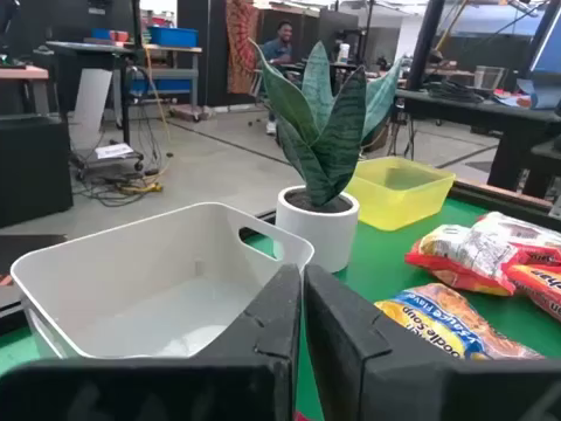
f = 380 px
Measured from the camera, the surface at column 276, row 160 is 3.851m away.
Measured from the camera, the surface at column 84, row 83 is 3.128m away.
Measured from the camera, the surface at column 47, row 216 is 2.229m away.
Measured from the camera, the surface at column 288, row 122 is 0.391m away.
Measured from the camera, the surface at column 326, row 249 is 0.417m away.
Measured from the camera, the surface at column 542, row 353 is 0.340m away.
